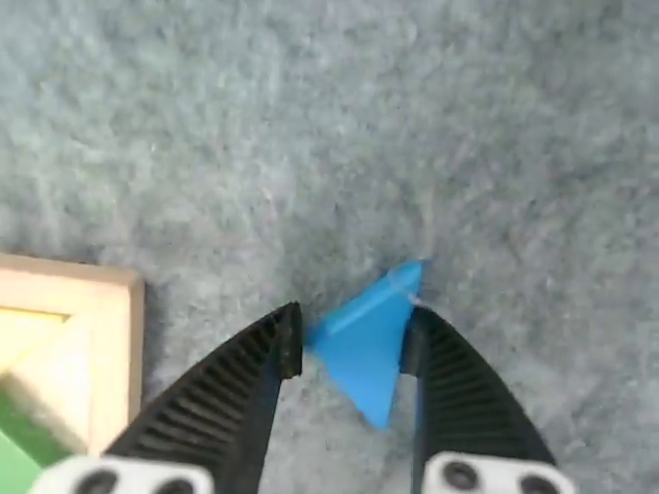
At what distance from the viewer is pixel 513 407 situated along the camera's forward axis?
0.299 feet

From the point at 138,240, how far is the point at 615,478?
0.491 feet

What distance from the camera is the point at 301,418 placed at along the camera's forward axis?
132 mm

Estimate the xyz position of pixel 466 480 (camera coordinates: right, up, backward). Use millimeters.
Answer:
(22, -37, -73)

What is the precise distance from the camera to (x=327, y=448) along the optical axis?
0.442ft

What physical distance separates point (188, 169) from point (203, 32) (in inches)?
1.20

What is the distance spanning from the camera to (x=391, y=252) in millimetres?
117

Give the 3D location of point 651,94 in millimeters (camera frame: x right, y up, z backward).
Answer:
(74, 33, -105)

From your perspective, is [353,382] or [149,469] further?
[353,382]

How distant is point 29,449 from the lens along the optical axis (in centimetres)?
12.6

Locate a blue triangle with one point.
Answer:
(360,345)

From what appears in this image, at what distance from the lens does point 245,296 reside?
121 millimetres

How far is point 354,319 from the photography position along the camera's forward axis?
0.120 metres

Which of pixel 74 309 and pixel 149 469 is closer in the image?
pixel 149 469

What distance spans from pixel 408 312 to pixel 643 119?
70 millimetres

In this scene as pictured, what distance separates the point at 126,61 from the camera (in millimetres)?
105

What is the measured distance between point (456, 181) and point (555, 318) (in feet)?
0.149
